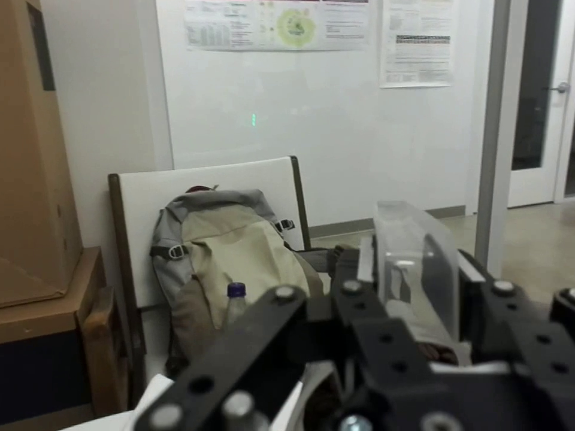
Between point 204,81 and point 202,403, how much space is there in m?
2.185

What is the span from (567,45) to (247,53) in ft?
9.916

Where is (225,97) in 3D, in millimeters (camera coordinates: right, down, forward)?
(-300, -577, 2181)

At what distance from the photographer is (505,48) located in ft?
4.353

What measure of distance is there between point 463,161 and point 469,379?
297.3 centimetres

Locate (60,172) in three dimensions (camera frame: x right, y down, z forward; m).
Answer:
(-0.447, -0.085, 0.906)

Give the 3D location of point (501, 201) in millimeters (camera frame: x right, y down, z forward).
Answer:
(746, -49, 1482)

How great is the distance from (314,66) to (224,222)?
1587 mm

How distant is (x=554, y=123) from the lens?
3747mm

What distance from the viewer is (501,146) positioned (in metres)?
1.421

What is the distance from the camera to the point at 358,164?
2.539m

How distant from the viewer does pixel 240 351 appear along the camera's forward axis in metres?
0.100

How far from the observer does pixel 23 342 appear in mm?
766

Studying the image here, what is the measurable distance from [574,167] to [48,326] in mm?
4492

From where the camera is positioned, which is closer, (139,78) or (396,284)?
(396,284)

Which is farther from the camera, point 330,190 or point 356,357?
point 330,190

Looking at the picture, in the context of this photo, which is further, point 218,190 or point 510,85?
point 510,85

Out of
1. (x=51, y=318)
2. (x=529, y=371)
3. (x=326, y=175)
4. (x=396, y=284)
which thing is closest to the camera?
(x=529, y=371)

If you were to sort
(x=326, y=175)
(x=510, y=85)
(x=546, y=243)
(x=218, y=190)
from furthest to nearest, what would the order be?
(x=546, y=243)
(x=326, y=175)
(x=510, y=85)
(x=218, y=190)

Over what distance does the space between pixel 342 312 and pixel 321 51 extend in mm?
2375

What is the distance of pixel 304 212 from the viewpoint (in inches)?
41.63

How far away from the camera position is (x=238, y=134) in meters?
2.239

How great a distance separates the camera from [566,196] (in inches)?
157.09
